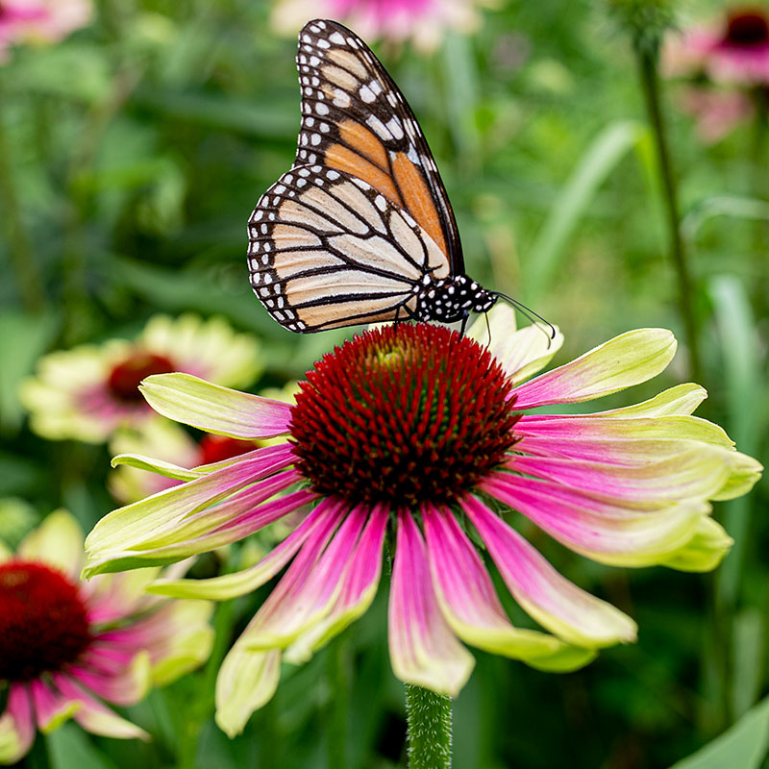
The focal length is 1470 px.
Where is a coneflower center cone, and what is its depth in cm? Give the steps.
Location: (402, 417)
Endpoints: (292, 436), (511, 398)
Apparent size = sqrt((511 - 292)^2 + (436 - 398)^2) = 222 px
Physical size ≈ 3.4 cm
Distance from the camera = focal length * physical size / apparent size = 1470 * 3.4 / 222 = 22.5 cm
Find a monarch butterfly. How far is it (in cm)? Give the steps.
Location: (358, 204)
Endpoints: (329, 22), (375, 319)
Apparent size = sqrt((375 - 329)^2 + (319 - 22)^2) = 301 px
Physical size ≈ 5.5 cm
Distance from the camera = focal length * physical size / apparent size = 1470 * 5.5 / 301 = 26.9 cm
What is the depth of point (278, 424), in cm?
24.7
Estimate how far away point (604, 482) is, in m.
0.21
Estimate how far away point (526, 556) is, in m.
0.21
